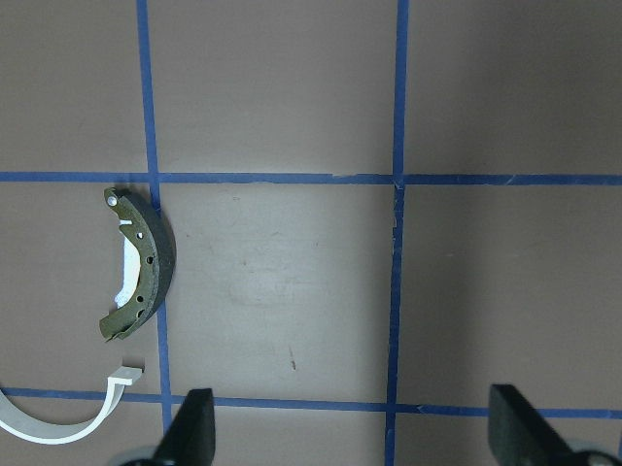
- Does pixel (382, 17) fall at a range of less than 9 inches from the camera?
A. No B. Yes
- A.
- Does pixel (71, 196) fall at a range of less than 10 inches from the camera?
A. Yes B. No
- B.
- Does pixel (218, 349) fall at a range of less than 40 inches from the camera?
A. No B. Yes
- B.
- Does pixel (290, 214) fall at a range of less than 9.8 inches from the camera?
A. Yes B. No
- B.
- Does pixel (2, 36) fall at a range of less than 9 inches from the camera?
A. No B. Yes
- A.
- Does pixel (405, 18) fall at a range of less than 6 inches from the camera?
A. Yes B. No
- B.
